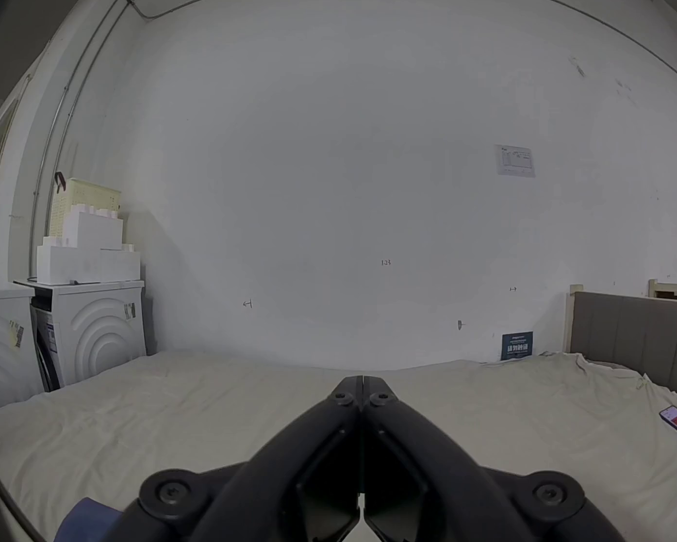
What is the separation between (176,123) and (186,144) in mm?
211

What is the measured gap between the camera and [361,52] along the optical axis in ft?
3.910

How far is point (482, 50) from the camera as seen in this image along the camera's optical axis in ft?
3.618

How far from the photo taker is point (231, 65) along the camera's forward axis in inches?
50.96

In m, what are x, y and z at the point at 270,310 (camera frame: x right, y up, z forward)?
(-0.316, -0.182, 1.249)

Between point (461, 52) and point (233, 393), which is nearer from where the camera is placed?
point (233, 393)

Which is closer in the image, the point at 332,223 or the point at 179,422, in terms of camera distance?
the point at 179,422

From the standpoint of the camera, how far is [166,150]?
1341mm

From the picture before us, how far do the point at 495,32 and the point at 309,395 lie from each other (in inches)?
86.59

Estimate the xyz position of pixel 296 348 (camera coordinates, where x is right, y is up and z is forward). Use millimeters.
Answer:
(-195, -356, 1230)

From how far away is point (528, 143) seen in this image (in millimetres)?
1088

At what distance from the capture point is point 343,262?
120.8cm

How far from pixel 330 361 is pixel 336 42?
5.580 ft

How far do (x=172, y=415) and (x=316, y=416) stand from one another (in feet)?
2.661

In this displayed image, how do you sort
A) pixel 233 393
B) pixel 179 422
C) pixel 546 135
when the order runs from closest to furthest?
pixel 179 422
pixel 233 393
pixel 546 135

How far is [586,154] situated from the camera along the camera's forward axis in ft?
3.386

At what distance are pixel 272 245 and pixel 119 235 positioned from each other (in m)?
0.817

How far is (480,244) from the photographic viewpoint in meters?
1.131

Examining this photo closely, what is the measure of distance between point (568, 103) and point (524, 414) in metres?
1.707

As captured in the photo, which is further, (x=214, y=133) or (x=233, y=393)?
(x=214, y=133)

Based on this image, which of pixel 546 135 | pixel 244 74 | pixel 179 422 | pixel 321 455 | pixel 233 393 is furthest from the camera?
pixel 244 74

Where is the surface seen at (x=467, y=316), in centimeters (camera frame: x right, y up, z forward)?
(57.4, -21.2, 113.7)

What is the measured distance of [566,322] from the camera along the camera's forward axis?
3.397 ft
